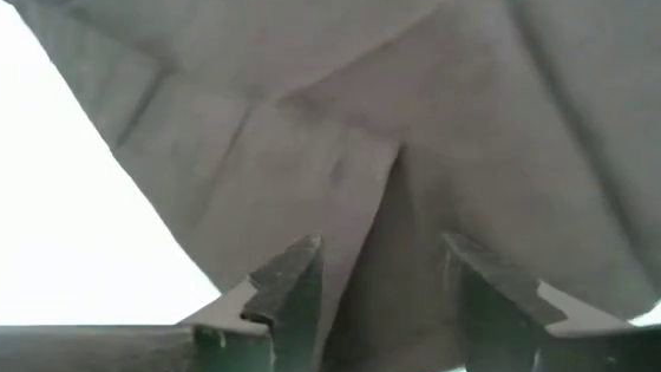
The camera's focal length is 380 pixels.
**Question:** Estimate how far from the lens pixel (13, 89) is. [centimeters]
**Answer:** roughly 20.0 centimeters

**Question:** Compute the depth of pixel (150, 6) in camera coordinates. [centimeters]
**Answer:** roughly 18.1 centimeters

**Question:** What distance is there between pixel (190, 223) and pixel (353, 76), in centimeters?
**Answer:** roughly 8.8 centimeters

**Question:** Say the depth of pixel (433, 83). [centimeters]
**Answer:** roughly 13.6 centimeters

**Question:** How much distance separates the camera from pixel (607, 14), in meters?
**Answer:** roughly 0.122 meters

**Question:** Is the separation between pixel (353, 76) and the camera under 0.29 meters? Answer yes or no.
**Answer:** yes

